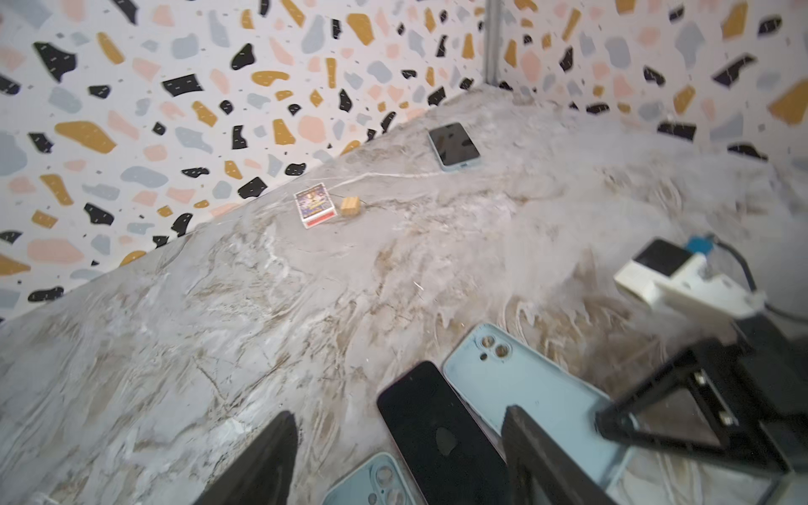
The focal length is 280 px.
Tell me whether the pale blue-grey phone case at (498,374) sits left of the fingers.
Nope.
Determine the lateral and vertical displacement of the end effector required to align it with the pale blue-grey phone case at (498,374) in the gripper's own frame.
Right: 4.0 in; down: 5.1 in.
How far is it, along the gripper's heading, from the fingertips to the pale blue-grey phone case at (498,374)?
Around 5.8 in.
